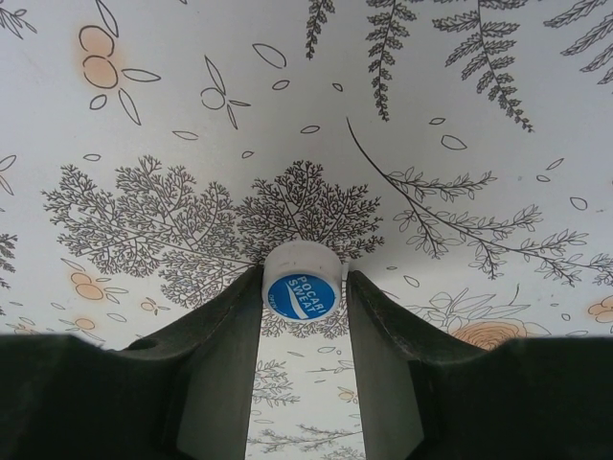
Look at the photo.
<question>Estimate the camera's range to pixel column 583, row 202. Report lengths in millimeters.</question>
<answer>Around 126 mm.</answer>
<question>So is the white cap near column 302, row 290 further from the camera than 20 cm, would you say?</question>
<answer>No.</answer>
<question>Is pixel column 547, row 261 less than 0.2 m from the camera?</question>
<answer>Yes.</answer>
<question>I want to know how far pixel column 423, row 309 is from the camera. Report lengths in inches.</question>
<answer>6.3 in.</answer>
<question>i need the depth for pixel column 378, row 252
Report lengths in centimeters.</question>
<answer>About 14.2 cm.</answer>
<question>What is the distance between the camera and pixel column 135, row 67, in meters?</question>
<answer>Its depth is about 0.104 m.</answer>
